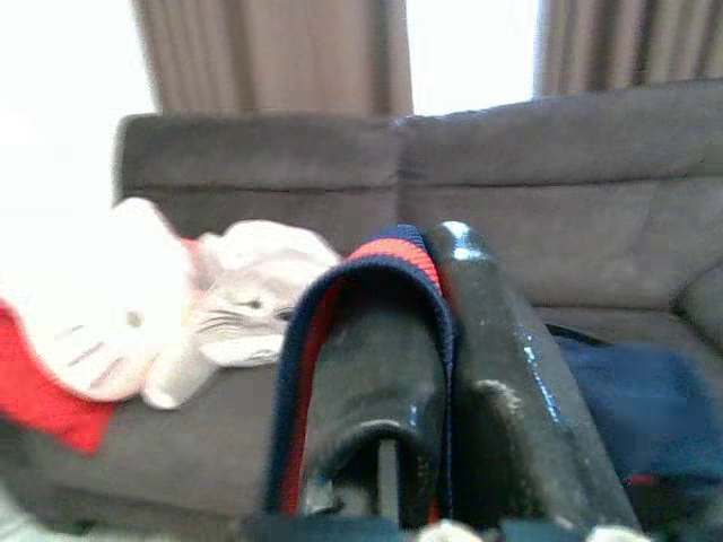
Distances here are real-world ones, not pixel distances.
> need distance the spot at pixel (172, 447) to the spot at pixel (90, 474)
roughly 21.0 centimetres
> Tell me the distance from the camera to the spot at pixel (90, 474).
roughly 90.3 centimetres
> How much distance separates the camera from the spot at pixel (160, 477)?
roughly 86.2 centimetres
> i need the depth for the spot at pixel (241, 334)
roughly 89.1 centimetres
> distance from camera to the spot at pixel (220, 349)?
roughly 88.9 centimetres
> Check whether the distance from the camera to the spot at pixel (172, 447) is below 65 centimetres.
no
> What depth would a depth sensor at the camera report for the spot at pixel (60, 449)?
roughly 89.6 centimetres
